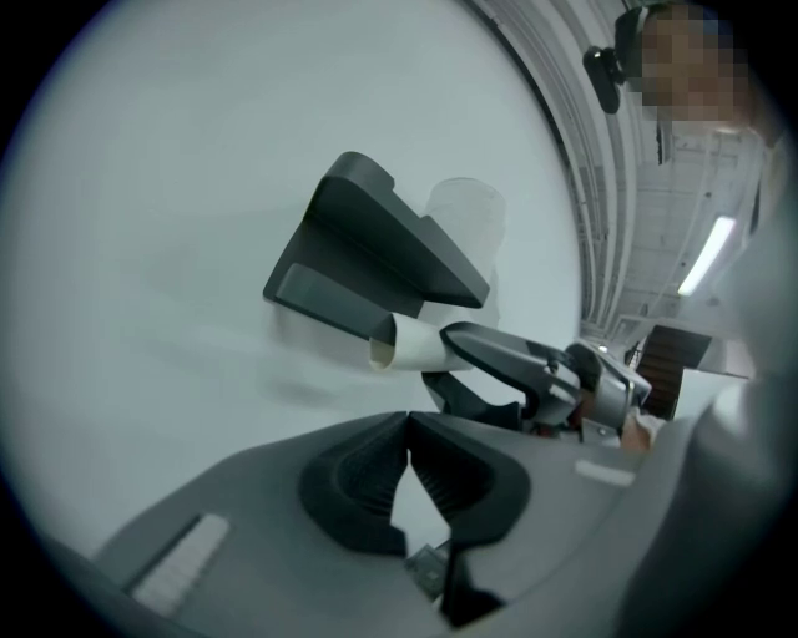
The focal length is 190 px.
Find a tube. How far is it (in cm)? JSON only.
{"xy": [405, 345], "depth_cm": 12.0}
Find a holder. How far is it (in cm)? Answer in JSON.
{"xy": [375, 243], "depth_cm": 15.2}
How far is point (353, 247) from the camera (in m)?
0.173
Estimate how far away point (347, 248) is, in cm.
17.0
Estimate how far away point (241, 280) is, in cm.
12.4
